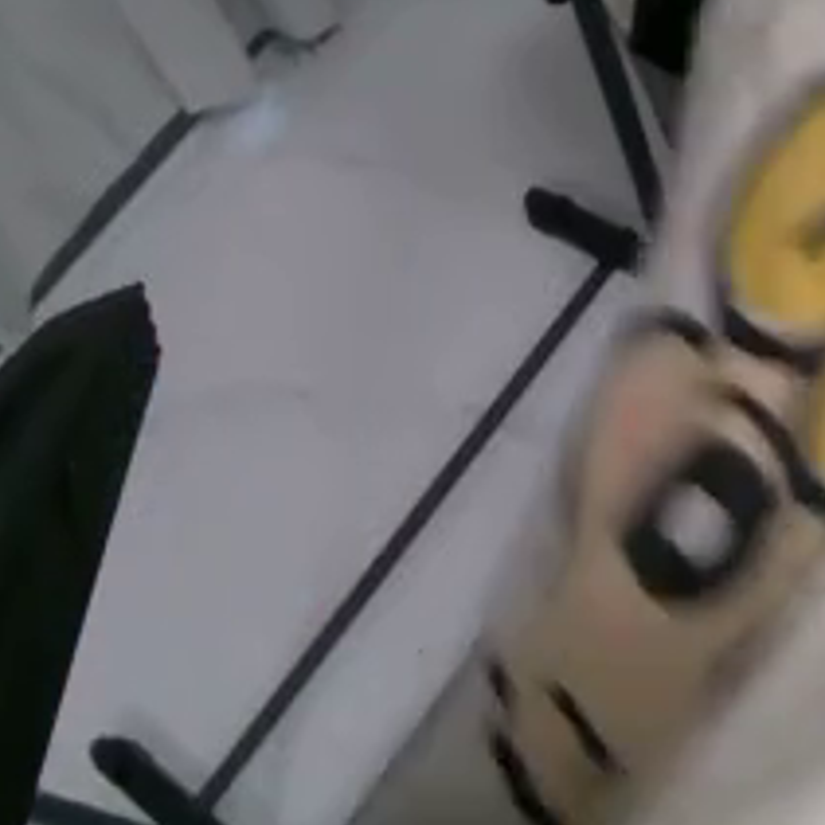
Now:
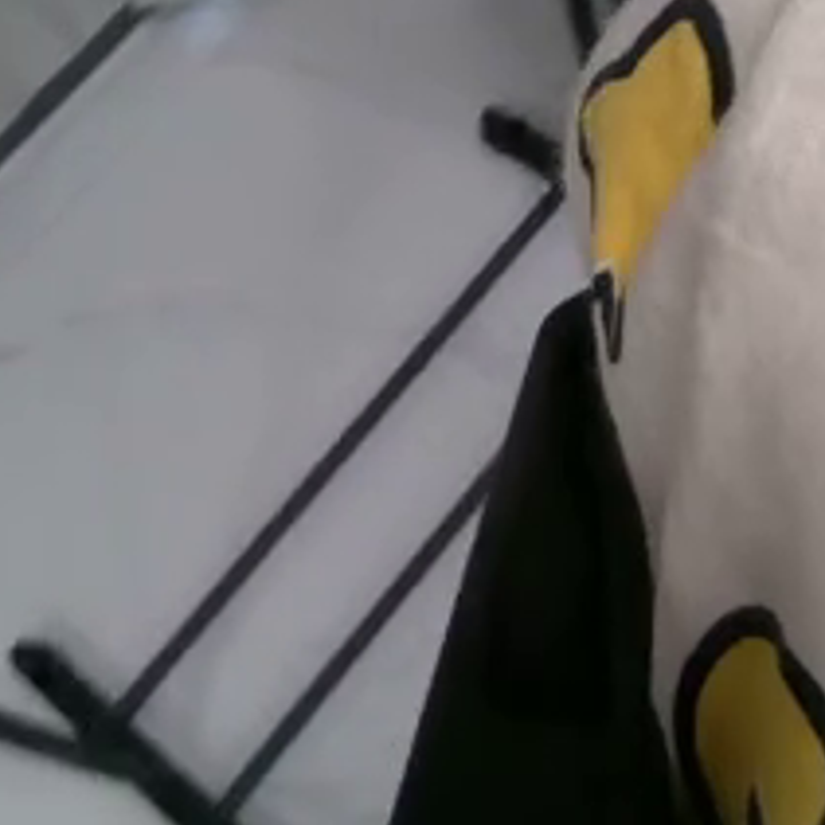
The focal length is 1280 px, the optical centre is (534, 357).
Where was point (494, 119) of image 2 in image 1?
[540, 199]
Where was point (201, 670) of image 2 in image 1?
[277, 760]
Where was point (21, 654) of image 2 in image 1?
[100, 752]
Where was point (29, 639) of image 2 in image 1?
[108, 736]
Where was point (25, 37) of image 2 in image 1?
[84, 150]
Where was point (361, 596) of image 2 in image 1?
[432, 678]
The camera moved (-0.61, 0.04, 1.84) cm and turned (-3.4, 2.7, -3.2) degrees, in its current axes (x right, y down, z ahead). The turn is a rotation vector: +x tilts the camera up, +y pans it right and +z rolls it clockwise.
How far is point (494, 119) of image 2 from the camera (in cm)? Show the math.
Same point in image 1: (540, 199)
Lens distortion: small
Without the rotation = (540, 199) rotated by (3.4, -2.7, 3.2) degrees = (490, 120)
Disparity in x = 490 - 494 = -4 px, too small to triangulate
Depth ≈ 138.2 cm
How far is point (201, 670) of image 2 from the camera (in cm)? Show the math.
Same point in image 1: (277, 760)
Lens distortion: small
Without the rotation = (277, 760) rotated by (3.4, -2.7, 3.2) degrees = (198, 665)
Disparity in y = 665 - 670 = -5 px, too small to triangulate
Depth ≈ 119.6 cm
